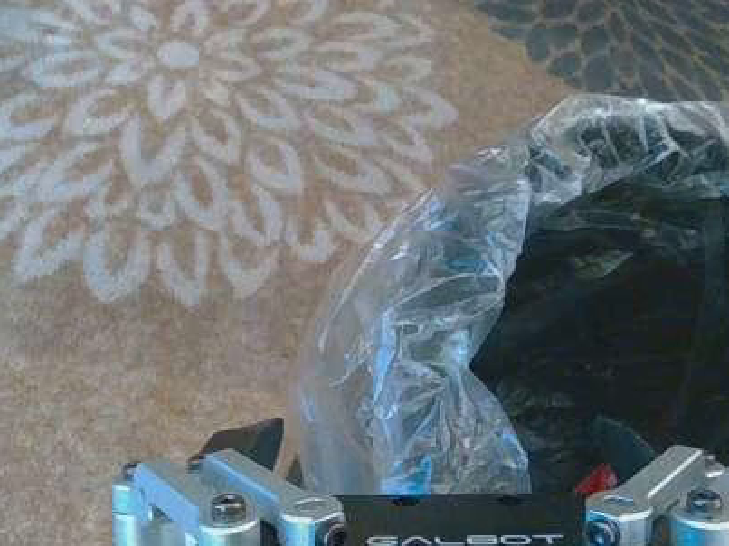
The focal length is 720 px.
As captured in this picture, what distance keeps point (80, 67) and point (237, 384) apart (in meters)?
0.280

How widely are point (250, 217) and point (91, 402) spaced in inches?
6.51

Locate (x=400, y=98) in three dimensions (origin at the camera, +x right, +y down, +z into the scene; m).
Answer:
(0.031, -0.149, 0.608)

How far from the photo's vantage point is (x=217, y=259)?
1.613ft

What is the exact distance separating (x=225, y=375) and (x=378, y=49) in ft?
1.094

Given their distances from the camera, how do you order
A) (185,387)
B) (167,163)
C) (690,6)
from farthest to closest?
1. (690,6)
2. (167,163)
3. (185,387)

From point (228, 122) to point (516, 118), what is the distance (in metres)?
0.252

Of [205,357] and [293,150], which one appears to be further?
[293,150]

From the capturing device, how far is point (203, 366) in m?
0.452

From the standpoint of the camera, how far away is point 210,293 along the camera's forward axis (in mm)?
477

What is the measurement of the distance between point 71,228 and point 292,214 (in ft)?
0.484

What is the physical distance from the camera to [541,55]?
0.681 meters

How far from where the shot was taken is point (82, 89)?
21.17 inches

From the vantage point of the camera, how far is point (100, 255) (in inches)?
18.68

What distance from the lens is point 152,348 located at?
450 millimetres

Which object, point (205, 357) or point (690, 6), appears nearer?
point (205, 357)

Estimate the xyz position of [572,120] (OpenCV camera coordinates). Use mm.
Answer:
(76, -56, 257)

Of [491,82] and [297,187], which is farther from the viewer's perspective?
[491,82]

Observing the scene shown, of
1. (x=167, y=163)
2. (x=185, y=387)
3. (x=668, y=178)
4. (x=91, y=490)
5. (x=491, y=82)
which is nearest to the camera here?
(x=668, y=178)

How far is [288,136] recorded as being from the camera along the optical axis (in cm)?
55.9

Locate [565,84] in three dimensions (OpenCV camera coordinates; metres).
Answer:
(0.192, -0.180, 0.669)

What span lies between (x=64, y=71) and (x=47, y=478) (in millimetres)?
304

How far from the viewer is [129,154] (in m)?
0.518
